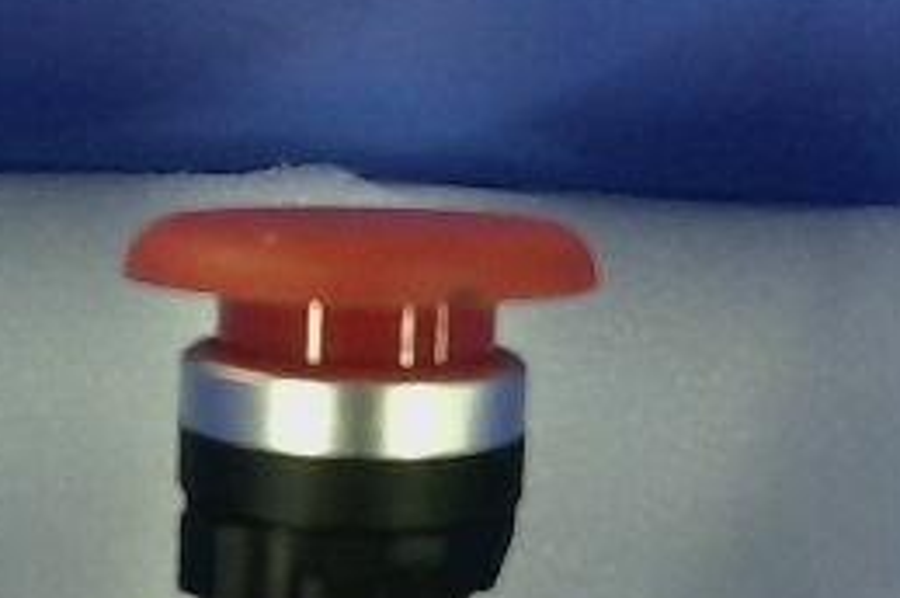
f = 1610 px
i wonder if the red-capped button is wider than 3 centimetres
no

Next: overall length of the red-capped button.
3.3 centimetres

